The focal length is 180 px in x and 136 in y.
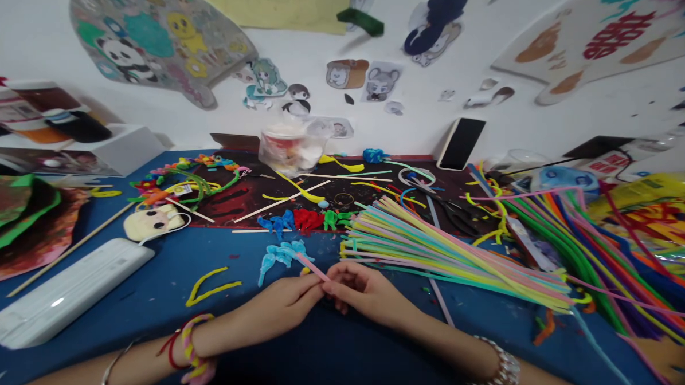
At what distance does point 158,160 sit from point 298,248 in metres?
0.539

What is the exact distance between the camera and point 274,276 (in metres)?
0.258

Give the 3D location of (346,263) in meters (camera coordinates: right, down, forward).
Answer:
(0.005, 0.127, 0.242)

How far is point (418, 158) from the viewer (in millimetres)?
589

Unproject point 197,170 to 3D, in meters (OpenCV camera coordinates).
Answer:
(-0.343, -0.068, 0.393)

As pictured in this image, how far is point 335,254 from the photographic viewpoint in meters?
0.299

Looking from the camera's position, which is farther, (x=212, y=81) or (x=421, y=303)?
(x=212, y=81)

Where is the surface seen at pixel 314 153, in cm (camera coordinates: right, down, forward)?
(-6.3, -11.3, 39.6)

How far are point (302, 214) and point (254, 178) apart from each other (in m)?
0.172

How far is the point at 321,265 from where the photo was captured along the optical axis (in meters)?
0.283

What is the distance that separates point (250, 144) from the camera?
473 mm

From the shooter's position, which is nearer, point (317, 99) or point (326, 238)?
point (326, 238)

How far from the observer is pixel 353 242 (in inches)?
11.50

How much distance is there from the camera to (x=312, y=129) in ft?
1.288

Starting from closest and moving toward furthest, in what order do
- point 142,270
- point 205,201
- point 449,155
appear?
point 142,270 < point 205,201 < point 449,155

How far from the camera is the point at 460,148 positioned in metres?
0.515

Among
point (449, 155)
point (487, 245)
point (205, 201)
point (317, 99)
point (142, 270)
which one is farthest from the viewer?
point (449, 155)

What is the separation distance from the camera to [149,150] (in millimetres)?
429

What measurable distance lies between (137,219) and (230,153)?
298 millimetres

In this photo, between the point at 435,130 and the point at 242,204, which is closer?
the point at 242,204

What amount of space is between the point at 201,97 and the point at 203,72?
0.068 m

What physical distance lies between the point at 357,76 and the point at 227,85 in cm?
66.6

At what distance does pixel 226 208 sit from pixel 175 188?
0.103 meters
